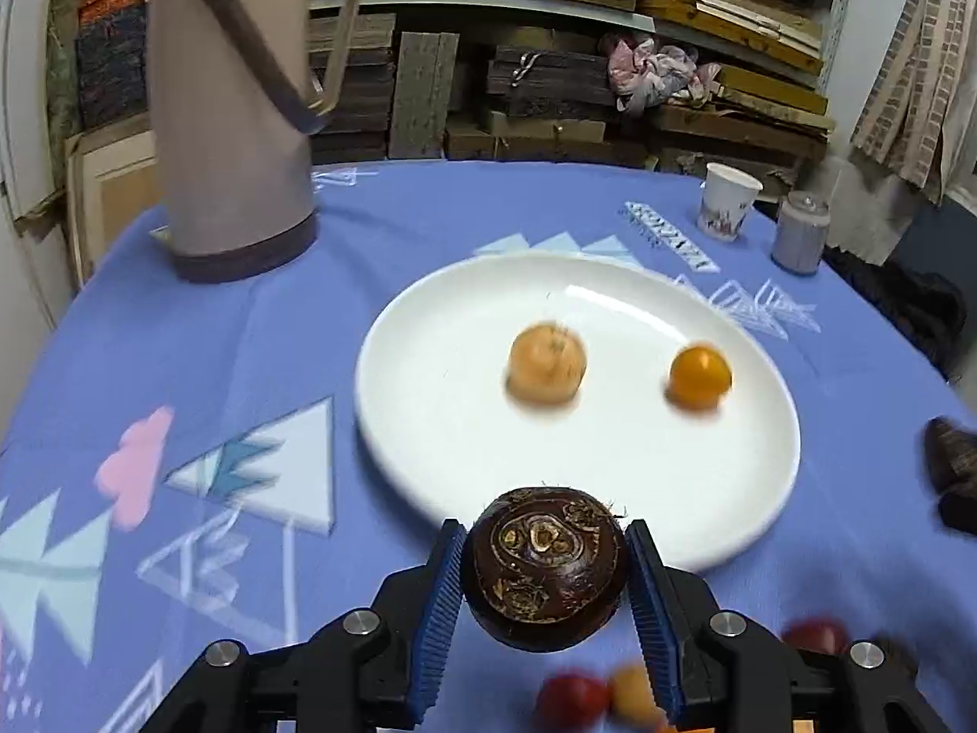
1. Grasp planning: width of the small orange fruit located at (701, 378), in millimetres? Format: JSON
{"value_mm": 40}
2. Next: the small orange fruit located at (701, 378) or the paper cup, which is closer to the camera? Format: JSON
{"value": "small orange fruit"}
